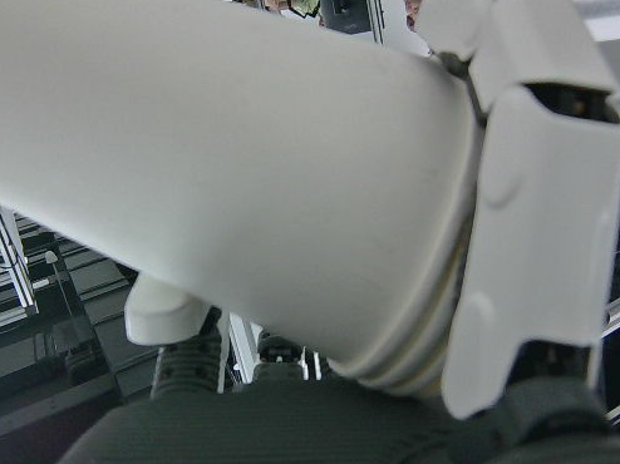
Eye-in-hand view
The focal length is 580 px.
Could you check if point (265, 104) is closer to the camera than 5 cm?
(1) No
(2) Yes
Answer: (1)
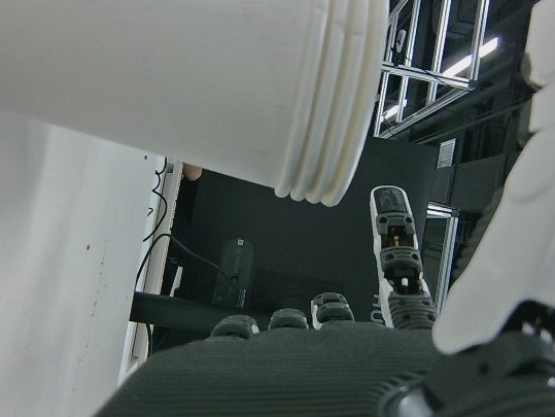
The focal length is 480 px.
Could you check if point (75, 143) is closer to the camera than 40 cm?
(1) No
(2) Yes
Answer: (2)
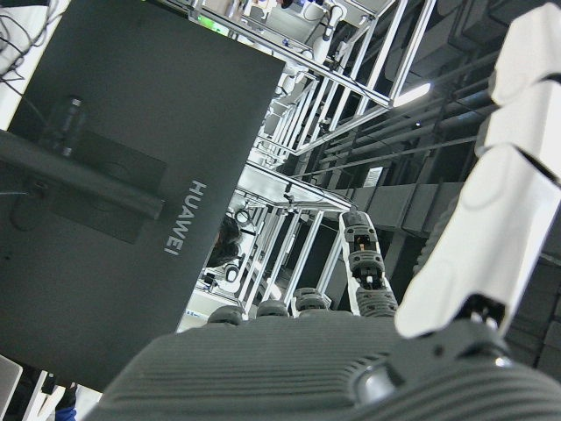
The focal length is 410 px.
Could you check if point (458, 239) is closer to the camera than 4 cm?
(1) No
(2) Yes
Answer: (1)
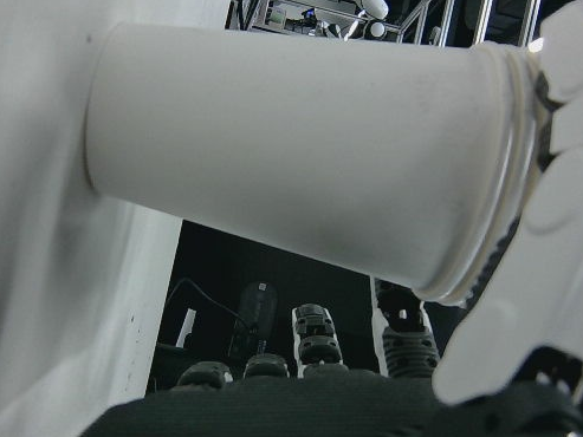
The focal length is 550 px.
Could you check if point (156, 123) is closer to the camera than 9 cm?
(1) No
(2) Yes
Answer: (1)
